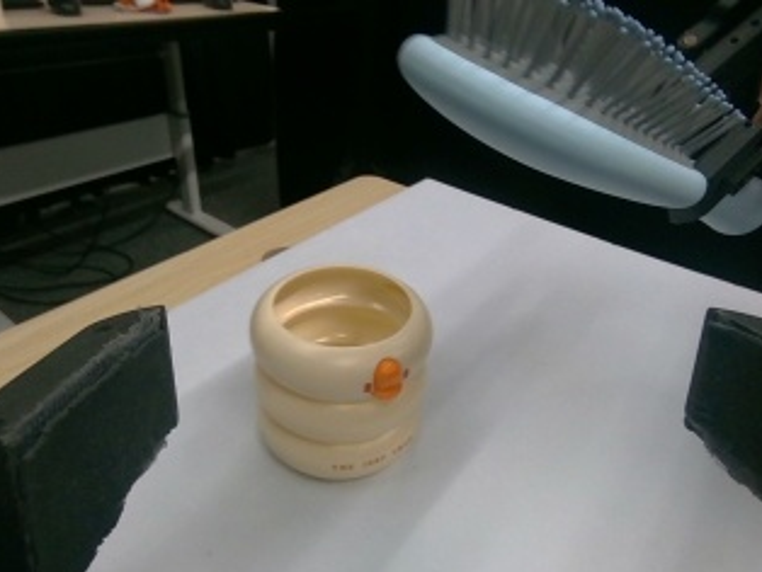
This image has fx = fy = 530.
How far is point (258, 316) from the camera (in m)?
0.281
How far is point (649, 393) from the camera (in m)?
0.394
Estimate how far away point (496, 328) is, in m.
0.446
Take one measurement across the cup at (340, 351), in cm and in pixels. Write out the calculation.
Physical size ≈ 12.4 cm
Edges: (340, 267), (340, 478)
Size in pixels = 478 - 267 = 211 px
